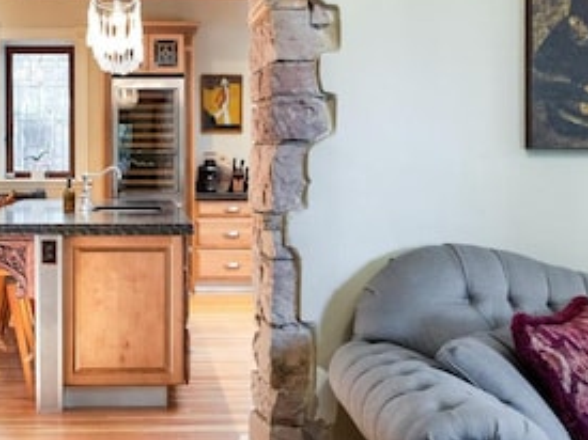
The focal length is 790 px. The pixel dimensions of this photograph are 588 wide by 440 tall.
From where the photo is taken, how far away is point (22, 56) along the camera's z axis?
7.51 metres

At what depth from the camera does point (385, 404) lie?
5.89ft

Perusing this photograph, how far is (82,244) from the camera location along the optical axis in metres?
3.79

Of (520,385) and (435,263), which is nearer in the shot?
(520,385)

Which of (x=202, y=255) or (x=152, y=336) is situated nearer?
(x=152, y=336)

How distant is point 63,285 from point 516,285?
225 centimetres

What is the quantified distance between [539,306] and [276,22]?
1129mm

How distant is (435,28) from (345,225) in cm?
67

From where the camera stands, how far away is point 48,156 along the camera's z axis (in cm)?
757

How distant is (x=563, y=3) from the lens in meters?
2.58

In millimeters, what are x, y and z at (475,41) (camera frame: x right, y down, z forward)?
(552, -558, 2577)

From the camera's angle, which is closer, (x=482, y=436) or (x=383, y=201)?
(x=482, y=436)

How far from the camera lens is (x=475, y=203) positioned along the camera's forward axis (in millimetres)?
2601

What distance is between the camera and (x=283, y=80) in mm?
2439

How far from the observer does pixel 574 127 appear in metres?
2.62

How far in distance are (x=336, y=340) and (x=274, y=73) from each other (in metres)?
0.85

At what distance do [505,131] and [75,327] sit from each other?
7.41 ft

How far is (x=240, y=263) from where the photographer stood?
724 cm

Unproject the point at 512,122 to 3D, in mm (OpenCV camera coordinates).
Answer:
(667, -306, 2612)

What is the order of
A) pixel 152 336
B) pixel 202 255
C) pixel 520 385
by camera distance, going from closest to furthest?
pixel 520 385 < pixel 152 336 < pixel 202 255

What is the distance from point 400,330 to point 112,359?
1985 millimetres

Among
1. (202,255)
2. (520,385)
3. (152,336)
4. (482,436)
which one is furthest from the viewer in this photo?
(202,255)

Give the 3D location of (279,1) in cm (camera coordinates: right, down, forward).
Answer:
(-5, -67, 243)
